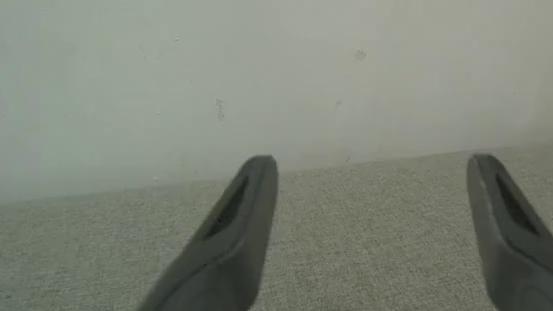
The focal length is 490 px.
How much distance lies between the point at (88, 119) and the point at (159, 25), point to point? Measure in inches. 4.0
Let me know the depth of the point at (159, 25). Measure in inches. 16.2
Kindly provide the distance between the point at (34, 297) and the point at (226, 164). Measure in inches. 10.2
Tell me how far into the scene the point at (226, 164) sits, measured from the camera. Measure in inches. 19.2
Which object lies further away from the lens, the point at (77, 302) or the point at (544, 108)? point at (544, 108)
